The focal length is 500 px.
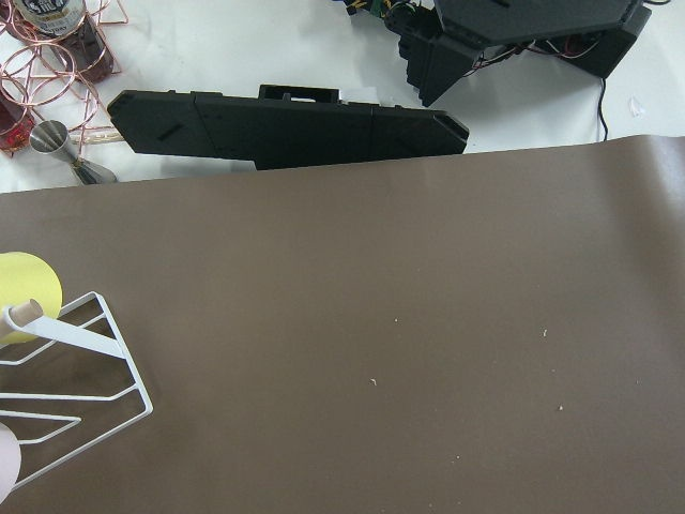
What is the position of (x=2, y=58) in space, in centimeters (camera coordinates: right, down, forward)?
(-46.6, -27.6, 67.6)

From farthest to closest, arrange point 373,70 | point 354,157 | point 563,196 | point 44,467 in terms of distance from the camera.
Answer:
1. point 373,70
2. point 354,157
3. point 563,196
4. point 44,467

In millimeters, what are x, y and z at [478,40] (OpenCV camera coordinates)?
(155, -250, 566)

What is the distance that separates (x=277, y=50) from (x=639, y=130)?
514 millimetres

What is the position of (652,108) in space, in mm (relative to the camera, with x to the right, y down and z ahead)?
(431, -211, 692)

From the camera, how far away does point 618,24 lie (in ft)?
1.887

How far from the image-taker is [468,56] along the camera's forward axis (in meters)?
0.570

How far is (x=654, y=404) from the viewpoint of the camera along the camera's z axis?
472 mm

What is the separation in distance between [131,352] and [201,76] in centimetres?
40.5

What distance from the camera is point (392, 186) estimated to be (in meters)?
0.536

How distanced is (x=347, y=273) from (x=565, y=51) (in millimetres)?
451

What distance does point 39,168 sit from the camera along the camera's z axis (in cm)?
64.6

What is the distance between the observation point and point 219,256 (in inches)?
20.09

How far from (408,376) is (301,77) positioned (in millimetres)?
442

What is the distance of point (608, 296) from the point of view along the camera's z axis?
1.652ft

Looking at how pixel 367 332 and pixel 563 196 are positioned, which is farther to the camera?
pixel 563 196

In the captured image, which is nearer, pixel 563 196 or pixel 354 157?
pixel 563 196

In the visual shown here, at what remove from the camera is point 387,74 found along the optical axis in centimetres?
69.7

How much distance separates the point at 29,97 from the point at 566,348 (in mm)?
725

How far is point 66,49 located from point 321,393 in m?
0.509

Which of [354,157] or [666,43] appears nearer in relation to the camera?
[354,157]

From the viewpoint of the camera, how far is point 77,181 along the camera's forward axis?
626 mm

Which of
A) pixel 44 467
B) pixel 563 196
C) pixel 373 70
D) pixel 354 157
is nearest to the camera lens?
pixel 44 467
